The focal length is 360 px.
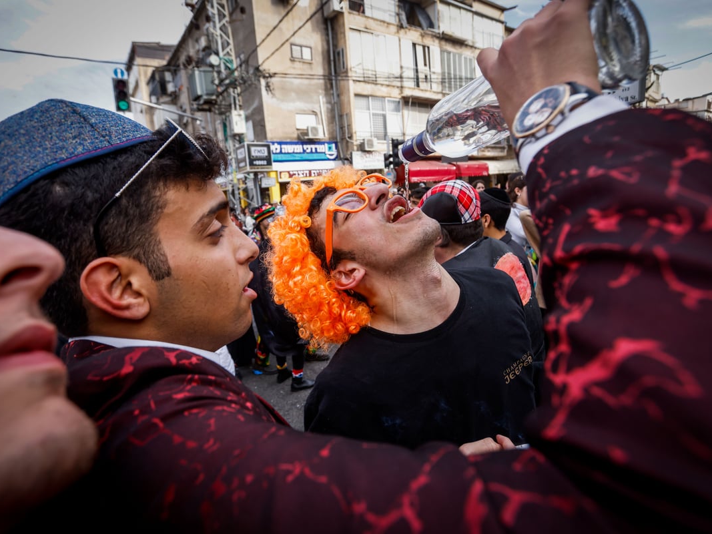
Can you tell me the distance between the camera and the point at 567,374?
1.85 feet

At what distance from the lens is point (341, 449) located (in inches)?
26.2

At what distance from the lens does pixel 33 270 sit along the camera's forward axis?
55 cm

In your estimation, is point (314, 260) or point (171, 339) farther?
point (314, 260)

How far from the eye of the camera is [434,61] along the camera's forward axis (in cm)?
2171

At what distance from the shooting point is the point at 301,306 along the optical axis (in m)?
2.35

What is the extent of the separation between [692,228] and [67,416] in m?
0.95

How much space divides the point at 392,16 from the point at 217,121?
12.6 meters

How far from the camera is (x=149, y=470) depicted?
0.68 meters

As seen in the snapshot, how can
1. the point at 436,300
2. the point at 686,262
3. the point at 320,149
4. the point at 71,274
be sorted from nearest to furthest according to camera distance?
the point at 686,262
the point at 71,274
the point at 436,300
the point at 320,149

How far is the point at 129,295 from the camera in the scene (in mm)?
1147

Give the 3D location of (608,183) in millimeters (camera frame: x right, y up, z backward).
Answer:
(412, 135, -576)

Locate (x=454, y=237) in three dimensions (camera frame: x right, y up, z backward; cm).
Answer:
(100, 29, -362)

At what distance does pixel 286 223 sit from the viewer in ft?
8.50

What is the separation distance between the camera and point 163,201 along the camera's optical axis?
1.23 meters

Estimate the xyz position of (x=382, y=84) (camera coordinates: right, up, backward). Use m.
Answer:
(1.47, 10.27, -20.09)

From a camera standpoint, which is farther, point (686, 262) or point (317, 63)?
point (317, 63)

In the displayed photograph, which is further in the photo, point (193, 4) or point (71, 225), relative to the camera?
point (193, 4)

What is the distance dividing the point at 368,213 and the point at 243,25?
21896 mm

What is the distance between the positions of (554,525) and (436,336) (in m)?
1.37

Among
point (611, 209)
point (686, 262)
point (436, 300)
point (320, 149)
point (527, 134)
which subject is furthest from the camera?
point (320, 149)

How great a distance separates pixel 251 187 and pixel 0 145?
18.6 metres

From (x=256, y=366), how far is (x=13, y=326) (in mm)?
6058
